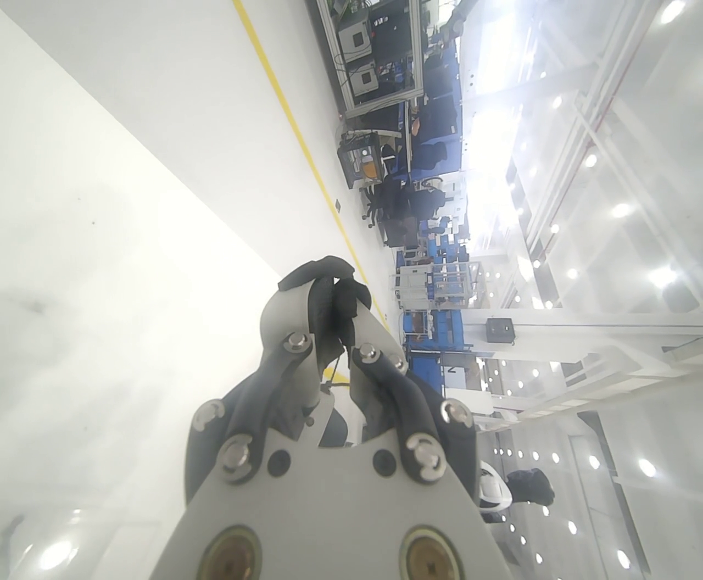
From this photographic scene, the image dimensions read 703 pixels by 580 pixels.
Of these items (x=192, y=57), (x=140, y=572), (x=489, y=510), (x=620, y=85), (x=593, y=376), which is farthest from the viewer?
(x=593, y=376)

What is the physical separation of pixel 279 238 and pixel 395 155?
222.6 centimetres

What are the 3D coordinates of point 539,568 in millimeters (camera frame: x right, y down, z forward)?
(6155, 8546, 7482)

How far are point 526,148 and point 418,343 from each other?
7058 mm

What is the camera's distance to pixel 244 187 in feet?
4.478

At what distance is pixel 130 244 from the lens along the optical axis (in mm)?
247

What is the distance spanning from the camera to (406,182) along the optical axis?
12.840 feet

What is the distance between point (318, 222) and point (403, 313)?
5668 mm

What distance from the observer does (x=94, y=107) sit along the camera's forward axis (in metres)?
0.224

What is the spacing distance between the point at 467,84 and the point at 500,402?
9.971 m

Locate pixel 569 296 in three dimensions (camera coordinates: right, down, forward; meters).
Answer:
(6.791, 0.236, 7.183)

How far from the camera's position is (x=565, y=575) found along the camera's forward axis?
22.743 feet

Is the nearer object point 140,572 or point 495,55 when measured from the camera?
point 140,572

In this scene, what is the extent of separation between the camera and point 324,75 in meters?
2.469

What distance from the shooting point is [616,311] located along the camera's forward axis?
638.4 centimetres

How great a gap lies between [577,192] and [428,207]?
684.4cm

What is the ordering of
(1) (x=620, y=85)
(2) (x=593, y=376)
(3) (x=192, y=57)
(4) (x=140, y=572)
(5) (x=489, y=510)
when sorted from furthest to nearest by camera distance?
(2) (x=593, y=376)
(1) (x=620, y=85)
(5) (x=489, y=510)
(3) (x=192, y=57)
(4) (x=140, y=572)

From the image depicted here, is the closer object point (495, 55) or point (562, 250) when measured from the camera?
point (495, 55)

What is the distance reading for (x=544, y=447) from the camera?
7.975m

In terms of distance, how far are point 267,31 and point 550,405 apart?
35.278ft

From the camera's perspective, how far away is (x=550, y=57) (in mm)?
6604

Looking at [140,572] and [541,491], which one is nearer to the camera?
[140,572]

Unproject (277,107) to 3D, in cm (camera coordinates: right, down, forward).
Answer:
(-41.7, -124.3, 169.0)
